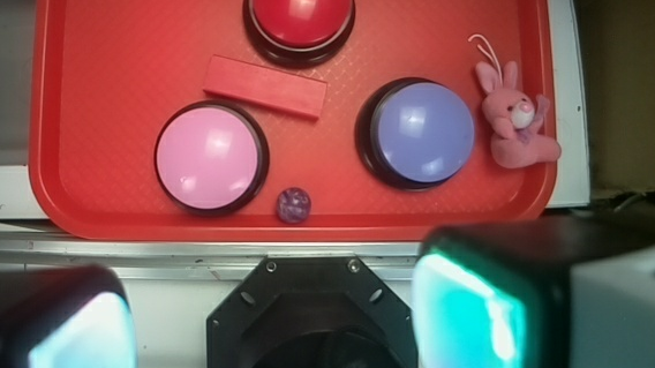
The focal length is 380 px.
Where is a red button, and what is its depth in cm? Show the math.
Position in the image: (301, 6)
Opposite edges: (250, 0), (352, 0)
Span in the image = 352 - 250 = 102 px
Actual span ~ 7.3 cm
Distance from the camera = focal length * actual span / span in the image = 380 * 7.3 / 102 = 27.2 cm
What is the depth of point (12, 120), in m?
0.295
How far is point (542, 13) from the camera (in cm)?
28.8
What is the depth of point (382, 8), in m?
0.304
